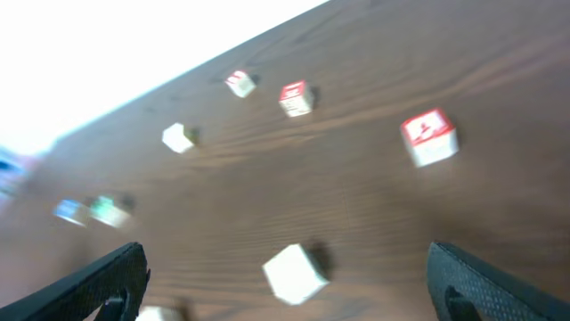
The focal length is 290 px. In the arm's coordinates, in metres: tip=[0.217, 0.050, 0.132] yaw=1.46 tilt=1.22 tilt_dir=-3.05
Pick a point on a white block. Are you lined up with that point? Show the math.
White block: at (296, 99)
Where the gripper would land, going straight down: below the image
Offset right in the image ≈ -0.046 m
Offset up in the image ≈ 0.257 m
Image right, in the arm's axes = (cos(yaw), sin(yaw)) = (cos(1.46), sin(1.46)) = (0.111, 0.994)
Image up, in the arm's axes = (-sin(yaw), cos(yaw)) = (-0.994, 0.111)
Move = offset right × image right + offset up × image up = -0.046 × (0.111, 0.994) + 0.257 × (-0.994, 0.111) = (-0.261, -0.017) m
New position = tip + move = (0.217, 0.050) + (-0.261, -0.017) = (-0.044, 0.033) m
Distance to move = √((-0.261)² + (-0.017)²) = 0.262 m
Lined up (within 0.02 m)? 0.262 ≥ 0.02, so no
